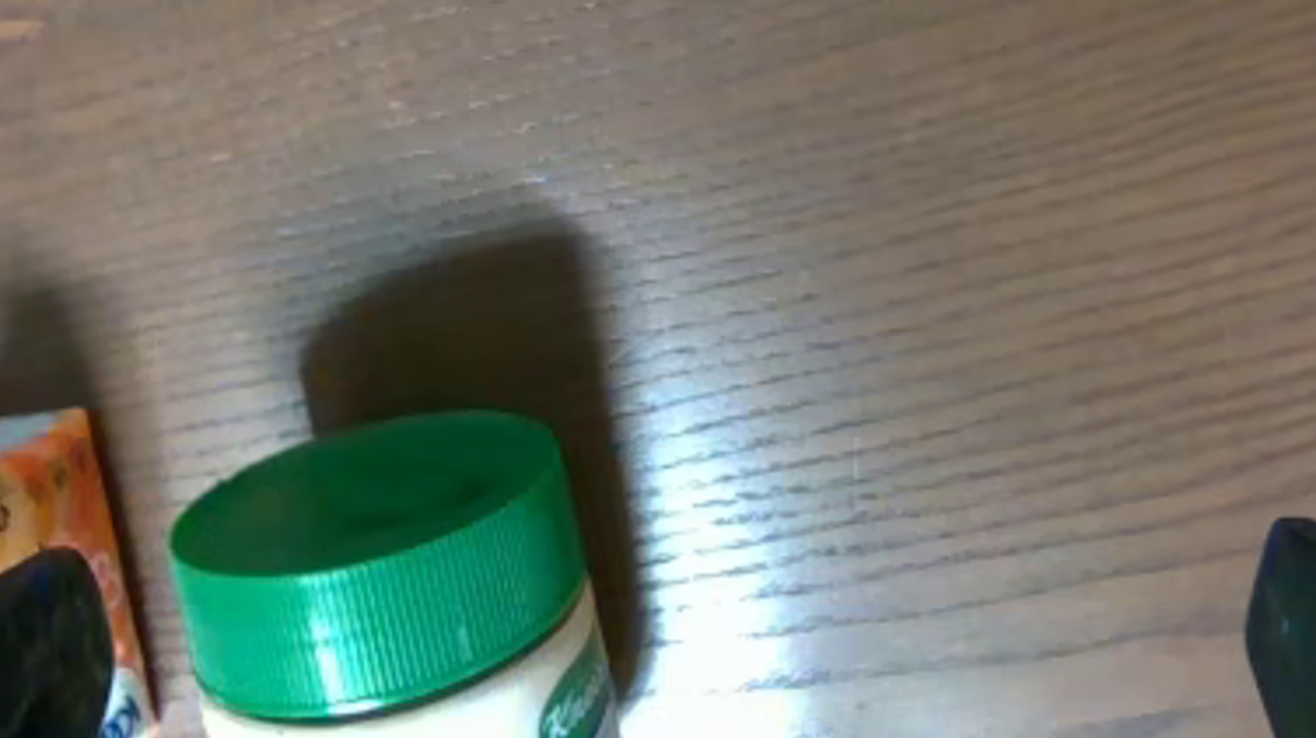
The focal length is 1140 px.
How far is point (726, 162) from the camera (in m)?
0.210
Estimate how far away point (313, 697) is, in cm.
16.3
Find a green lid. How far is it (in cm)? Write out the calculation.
Pixel: (379, 564)
Endpoints: (182, 610), (571, 523)
Span in the image = sqrt((571 - 182)^2 + (610 - 523)^2) = 399 px
Actual span: about 6.0 cm
Distance from the camera = focal length * actual span / span in the image = 1140 * 6.0 / 399 = 17.1 cm
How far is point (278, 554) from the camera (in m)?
0.167
